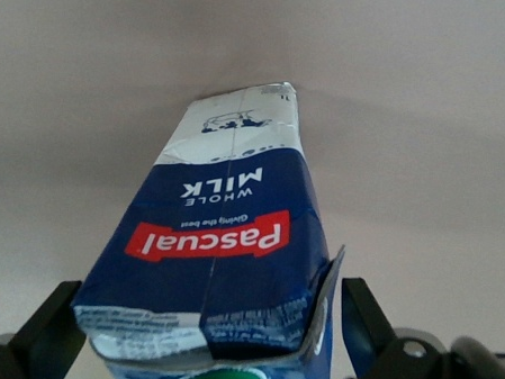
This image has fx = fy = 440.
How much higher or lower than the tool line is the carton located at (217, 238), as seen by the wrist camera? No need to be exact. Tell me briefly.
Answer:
A correction of 3 centimeters up.
